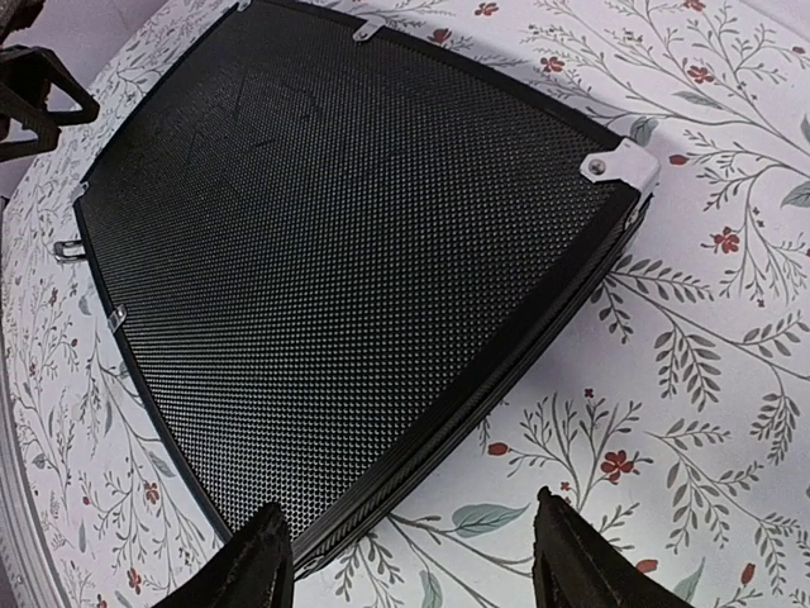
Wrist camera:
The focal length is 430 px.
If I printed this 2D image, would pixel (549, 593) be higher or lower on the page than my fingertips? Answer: lower
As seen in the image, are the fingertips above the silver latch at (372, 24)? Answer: nope
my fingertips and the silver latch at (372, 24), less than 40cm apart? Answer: yep
